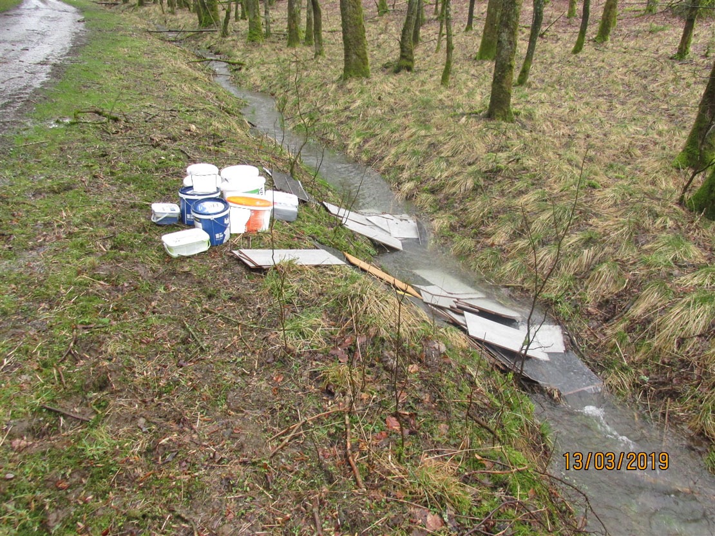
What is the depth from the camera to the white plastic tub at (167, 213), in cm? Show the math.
Edges: (151, 213), (180, 213)
Physical size across the line of sight ≈ 28.8 cm
Size in pixels = 180 - 151 = 29 px
Focal length ≈ 450 px
Depth = focal length * physical size / size in pixels = 450 * 28.8 / 29 = 446.9 cm
